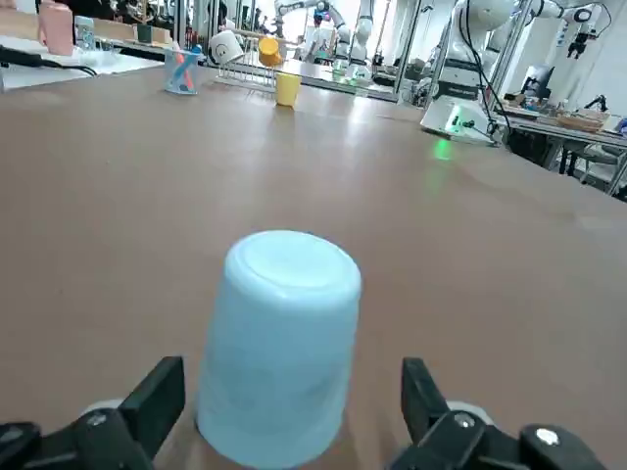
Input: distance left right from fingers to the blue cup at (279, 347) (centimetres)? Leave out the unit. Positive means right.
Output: -0.5
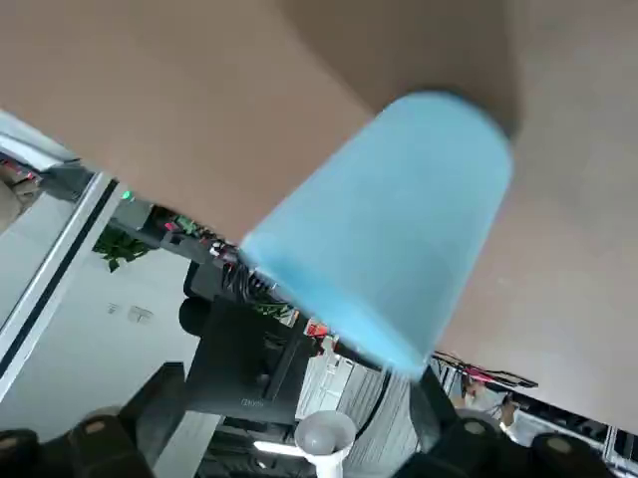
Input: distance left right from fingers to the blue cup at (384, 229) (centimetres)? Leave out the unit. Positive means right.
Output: 2.7
